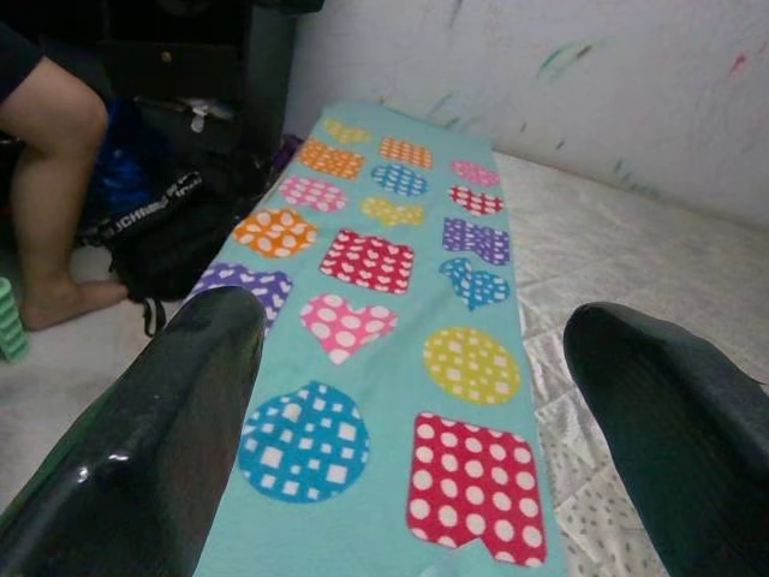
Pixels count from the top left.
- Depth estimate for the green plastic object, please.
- Maybe 0.879 m.
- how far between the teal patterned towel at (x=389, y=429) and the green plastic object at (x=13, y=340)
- Straight line: 0.780 m.
